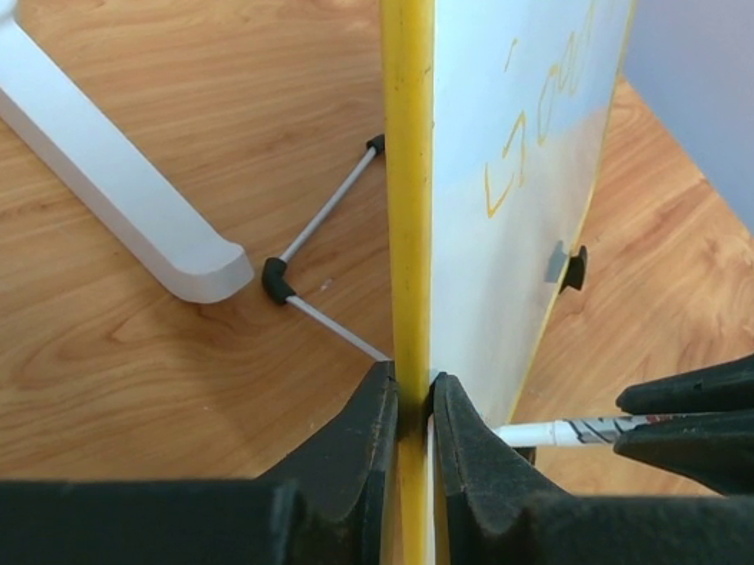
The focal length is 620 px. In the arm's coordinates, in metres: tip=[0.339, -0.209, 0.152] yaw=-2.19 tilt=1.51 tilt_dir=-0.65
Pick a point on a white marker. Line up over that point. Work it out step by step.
White marker: pixel (598, 429)
Spot straight below the gripper: (415, 383)
Gap right in the image ~ 0.086 m
Gap up in the image ~ 0.019 m (measured in the arm's xy plane; from this camera angle, the point appears below the landing spot)
Image right, in the arm's axes = (cos(yaw), sin(yaw)) = (cos(-2.19), sin(-2.19)) = (-0.580, -0.814)
Image up, in the arm's axes = (-sin(yaw), cos(yaw)) = (0.814, -0.580)
Move = gap right * image right + gap up * image up = 0.086 * (-0.580, -0.814) + 0.019 * (0.814, -0.580) = (-0.034, -0.081) m
New position = tip + move = (0.339, -0.209) + (-0.034, -0.081) = (0.305, -0.290) m
Length of the move = sqrt((-0.034)**2 + (-0.081)**2) = 0.088 m
Lined up already (within 0.02 m)? 0.088 >= 0.02, so no
